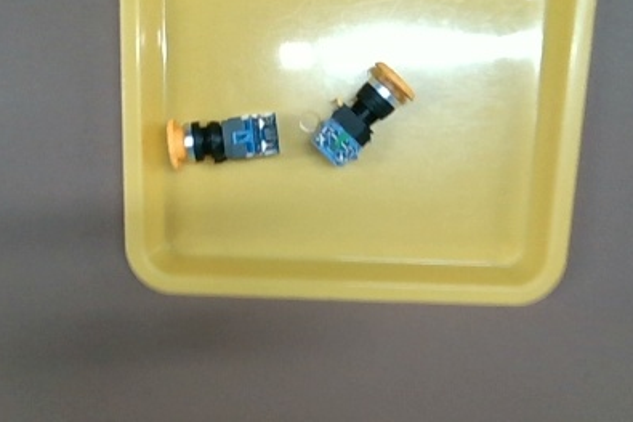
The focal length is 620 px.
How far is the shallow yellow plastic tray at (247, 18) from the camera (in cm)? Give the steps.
Physical size: about 33.2 cm
Edge pixels: (122, 108), (580, 120)
Size in pixels = sqrt((580 - 122)^2 + (120 - 108)^2) = 458 px
Distance from the camera = focal length * physical size / size in pixels = 620 * 33.2 / 458 = 44.9 cm
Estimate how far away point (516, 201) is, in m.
0.482
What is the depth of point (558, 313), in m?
0.497
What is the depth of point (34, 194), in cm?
49.2
